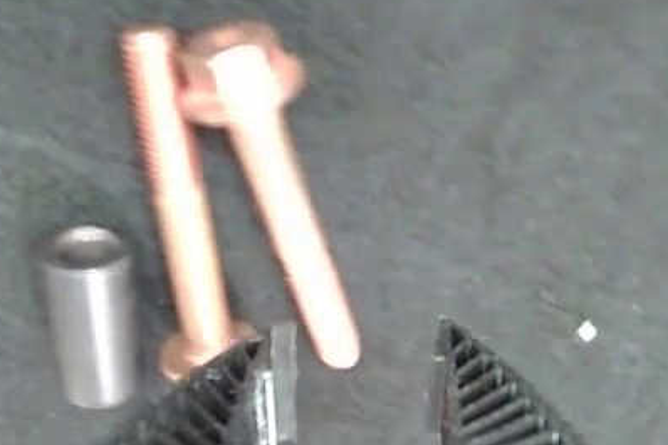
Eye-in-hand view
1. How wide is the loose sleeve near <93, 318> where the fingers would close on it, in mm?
about 18 mm
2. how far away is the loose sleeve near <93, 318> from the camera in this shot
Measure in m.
about 0.154 m
